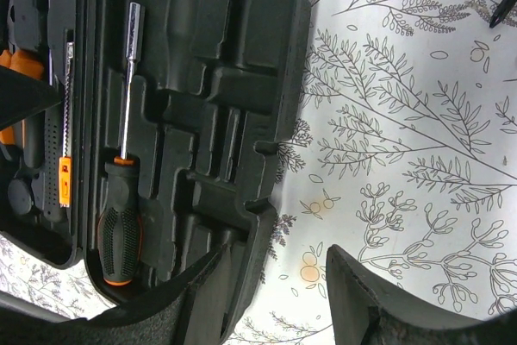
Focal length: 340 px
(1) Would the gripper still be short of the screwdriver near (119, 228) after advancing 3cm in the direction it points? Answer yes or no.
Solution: Yes.
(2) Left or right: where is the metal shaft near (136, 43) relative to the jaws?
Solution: left
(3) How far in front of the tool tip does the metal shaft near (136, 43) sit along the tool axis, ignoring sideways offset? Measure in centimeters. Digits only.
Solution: 13.9
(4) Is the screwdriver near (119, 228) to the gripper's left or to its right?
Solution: left
